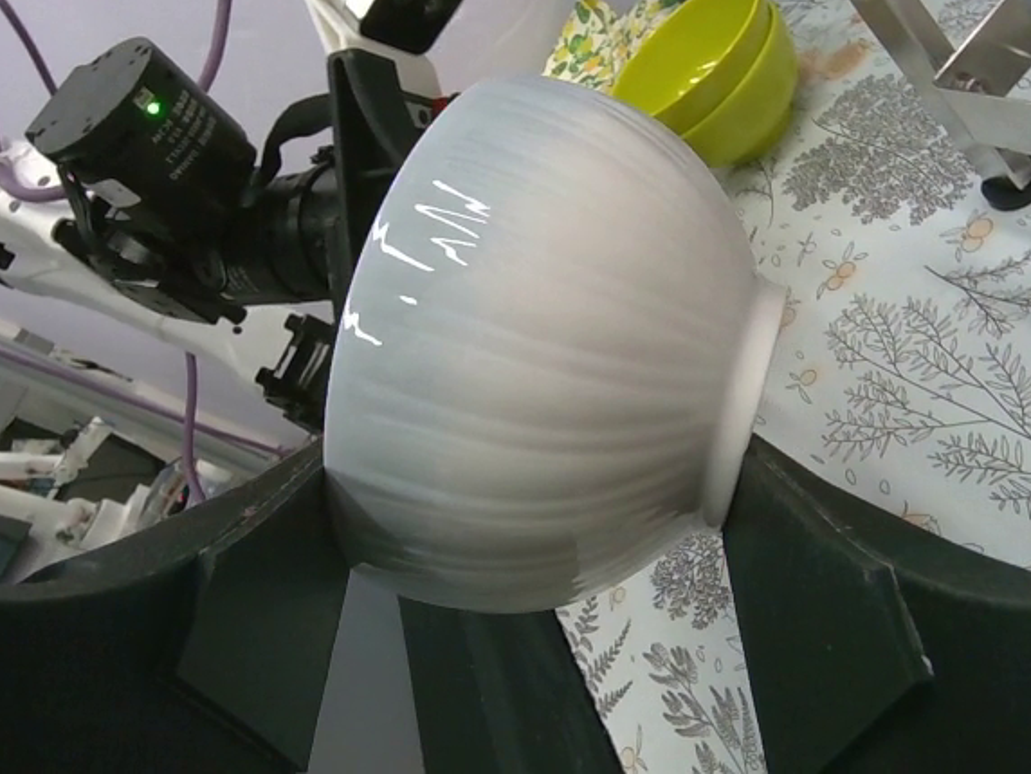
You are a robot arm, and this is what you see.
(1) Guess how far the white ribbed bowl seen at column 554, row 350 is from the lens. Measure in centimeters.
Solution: I'd say 11.3 cm.
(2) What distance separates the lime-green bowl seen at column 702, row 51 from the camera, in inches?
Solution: Around 18.1 in.
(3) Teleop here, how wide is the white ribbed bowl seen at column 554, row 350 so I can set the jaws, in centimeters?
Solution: Just about 7.3 cm.
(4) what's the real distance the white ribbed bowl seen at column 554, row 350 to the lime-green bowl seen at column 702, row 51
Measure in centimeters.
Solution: Straight line: 41.0 cm.
